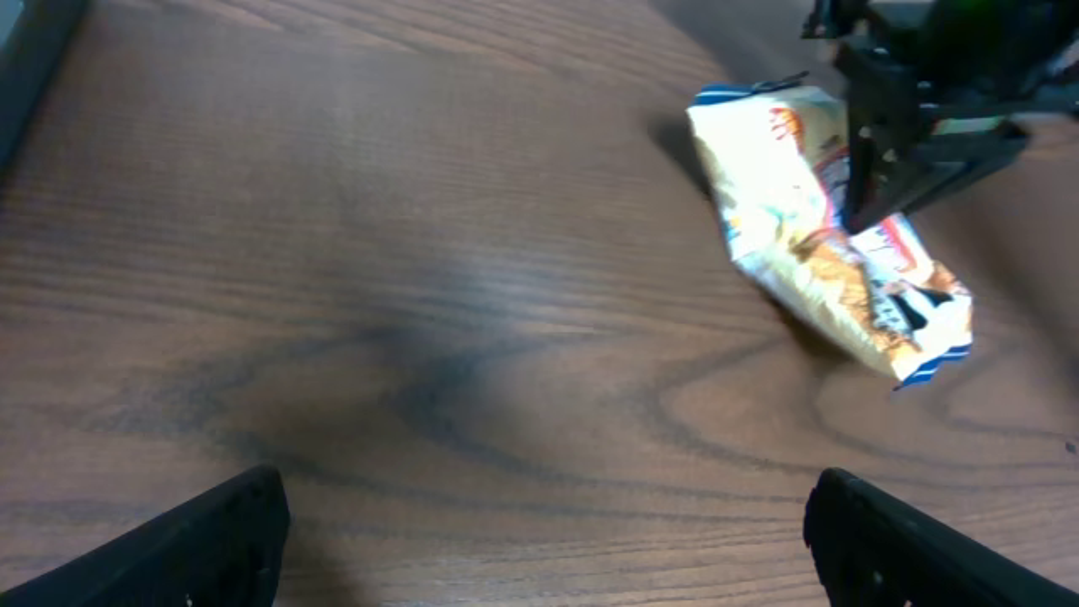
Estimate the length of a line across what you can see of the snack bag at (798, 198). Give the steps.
Actual size ~ 19.5 cm
Opposite edges: (723, 86), (921, 382)
Apparent size = sqrt((921 - 723)**2 + (382 - 86)**2) = 356 px
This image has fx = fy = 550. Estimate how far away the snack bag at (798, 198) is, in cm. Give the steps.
Depth = focal length * actual size / apparent size = 550 * 19.5 / 356 = 30.1 cm
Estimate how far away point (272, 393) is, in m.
0.23
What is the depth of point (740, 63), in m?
0.42
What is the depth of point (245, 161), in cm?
26.5
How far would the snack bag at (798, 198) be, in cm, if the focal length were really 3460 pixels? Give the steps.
Depth = focal length * actual size / apparent size = 3460 * 19.5 / 356 = 189.5 cm
